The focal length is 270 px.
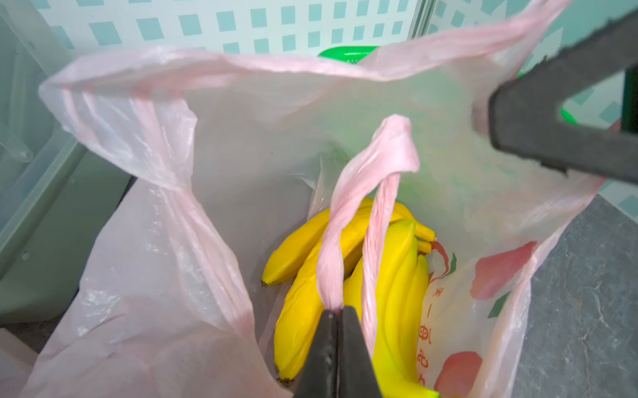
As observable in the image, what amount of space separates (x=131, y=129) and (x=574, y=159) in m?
0.127

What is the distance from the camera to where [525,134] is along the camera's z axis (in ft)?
0.213

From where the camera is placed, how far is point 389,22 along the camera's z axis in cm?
64.9

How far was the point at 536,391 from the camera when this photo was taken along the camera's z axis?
259mm

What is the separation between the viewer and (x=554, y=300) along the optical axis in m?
0.315

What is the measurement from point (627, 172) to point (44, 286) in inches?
14.24

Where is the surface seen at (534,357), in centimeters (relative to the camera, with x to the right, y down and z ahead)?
(23.4, 16.1, 27.7)

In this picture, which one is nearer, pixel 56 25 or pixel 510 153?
pixel 510 153

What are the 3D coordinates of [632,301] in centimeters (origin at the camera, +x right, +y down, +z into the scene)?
(40.7, 12.4, 32.0)

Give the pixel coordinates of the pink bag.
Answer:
[149, 227]

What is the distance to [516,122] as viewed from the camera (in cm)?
6.5

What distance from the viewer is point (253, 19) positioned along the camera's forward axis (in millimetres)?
503

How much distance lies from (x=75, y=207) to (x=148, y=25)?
32.3cm

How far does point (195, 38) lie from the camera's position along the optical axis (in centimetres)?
48.2

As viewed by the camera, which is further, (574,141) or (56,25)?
(56,25)

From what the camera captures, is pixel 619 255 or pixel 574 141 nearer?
pixel 574 141

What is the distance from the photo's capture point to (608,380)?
268mm
